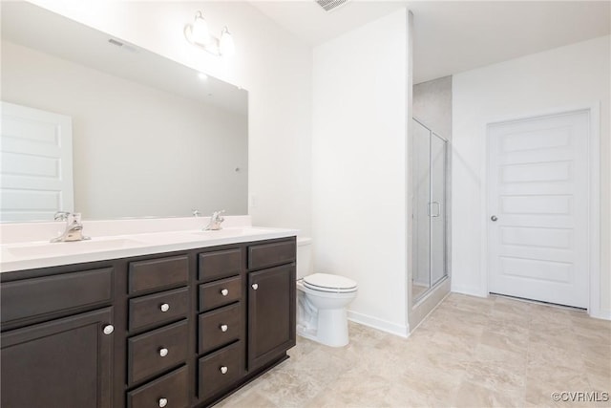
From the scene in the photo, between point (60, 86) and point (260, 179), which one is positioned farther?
point (260, 179)

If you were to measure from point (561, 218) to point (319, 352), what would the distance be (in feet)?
9.26

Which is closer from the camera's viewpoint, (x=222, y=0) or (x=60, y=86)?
(x=60, y=86)

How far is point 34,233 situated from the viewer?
51.8 inches

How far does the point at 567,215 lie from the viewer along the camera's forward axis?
2918mm

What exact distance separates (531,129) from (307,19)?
2595 mm

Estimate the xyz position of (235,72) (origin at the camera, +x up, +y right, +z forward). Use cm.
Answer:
(100, -53, 219)

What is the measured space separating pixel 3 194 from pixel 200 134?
1064 mm

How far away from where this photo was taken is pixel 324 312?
2184 mm

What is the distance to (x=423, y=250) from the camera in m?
3.00

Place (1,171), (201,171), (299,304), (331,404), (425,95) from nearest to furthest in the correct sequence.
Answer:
(1,171) → (331,404) → (201,171) → (299,304) → (425,95)

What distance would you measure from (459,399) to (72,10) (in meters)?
2.81

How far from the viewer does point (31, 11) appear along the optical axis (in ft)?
4.34

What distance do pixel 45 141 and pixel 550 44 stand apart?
4.11 metres

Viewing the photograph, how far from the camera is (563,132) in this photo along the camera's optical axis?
293 centimetres

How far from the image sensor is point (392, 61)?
7.80ft

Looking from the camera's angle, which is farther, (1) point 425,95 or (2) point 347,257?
(1) point 425,95

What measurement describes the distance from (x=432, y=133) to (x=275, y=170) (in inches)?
70.8

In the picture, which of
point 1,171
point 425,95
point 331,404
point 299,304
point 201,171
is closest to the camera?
point 1,171

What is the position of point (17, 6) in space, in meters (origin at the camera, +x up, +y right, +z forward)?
(0.88, -1.29, 1.29)

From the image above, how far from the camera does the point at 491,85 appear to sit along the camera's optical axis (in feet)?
10.7

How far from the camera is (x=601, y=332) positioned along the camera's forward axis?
2.36 meters

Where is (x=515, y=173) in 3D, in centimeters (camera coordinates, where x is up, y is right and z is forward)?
(34, 231, 318)
